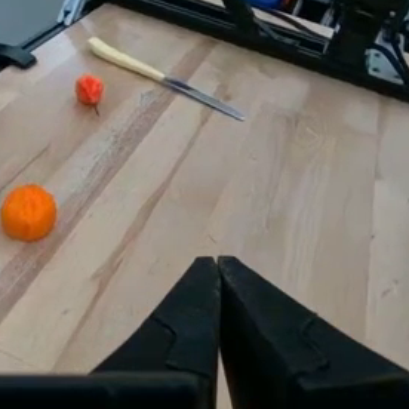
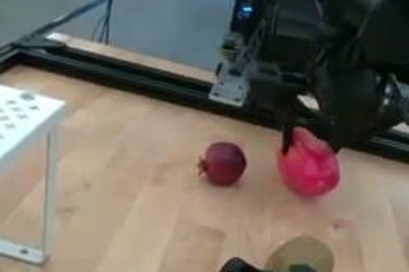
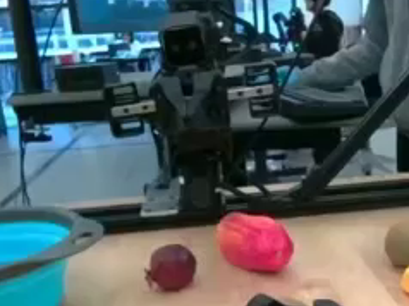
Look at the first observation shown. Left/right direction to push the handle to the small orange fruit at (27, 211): left.
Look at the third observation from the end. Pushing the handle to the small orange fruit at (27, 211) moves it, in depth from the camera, closer
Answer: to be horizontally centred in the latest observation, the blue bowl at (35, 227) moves right.
